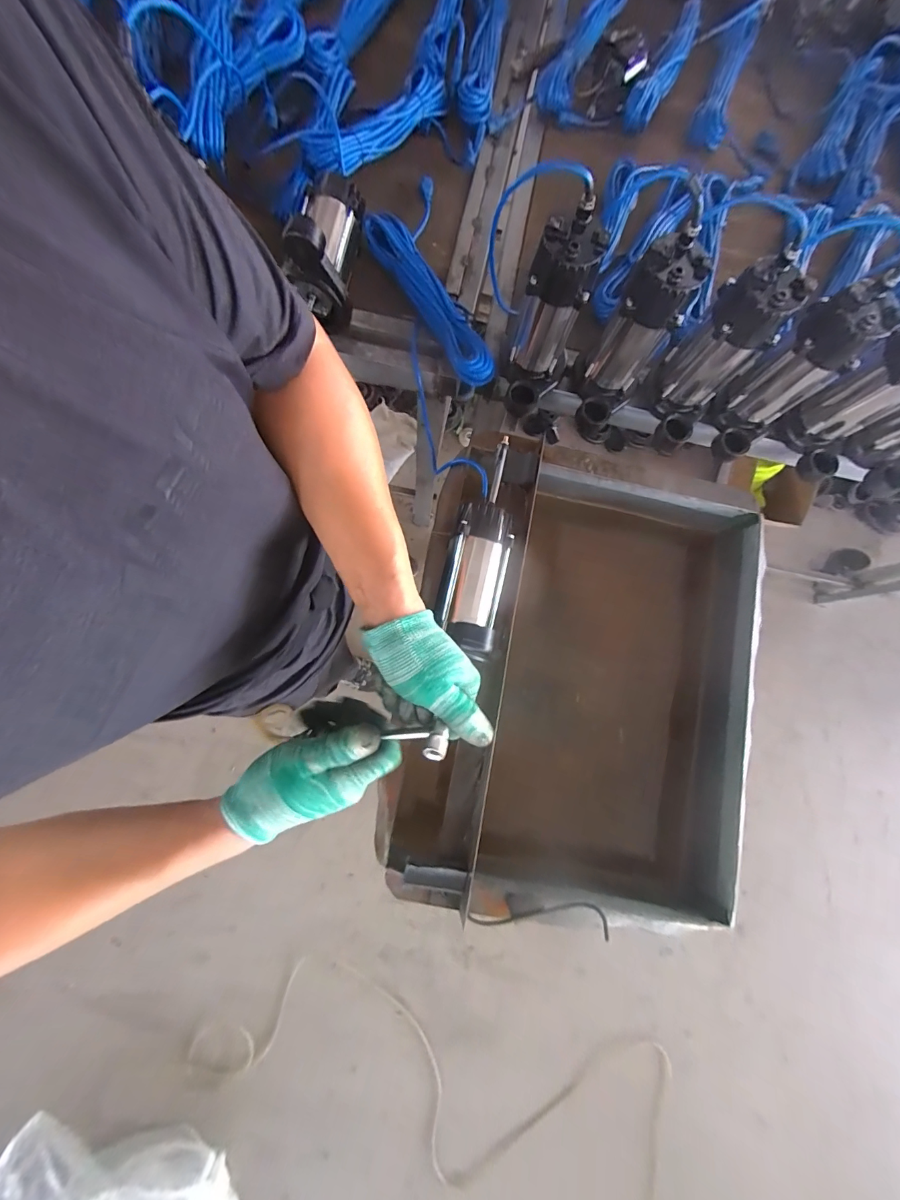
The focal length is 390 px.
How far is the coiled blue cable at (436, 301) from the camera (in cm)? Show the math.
Endpoints: (370, 214), (488, 383)
Actual span: about 36.8 cm
Apparent span = sqrt((488 - 370)^2 + (383 - 214)^2) = 206 px
Distance from the camera = focal length * actual span / apparent span = 390 * 36.8 / 206 = 69.7 cm
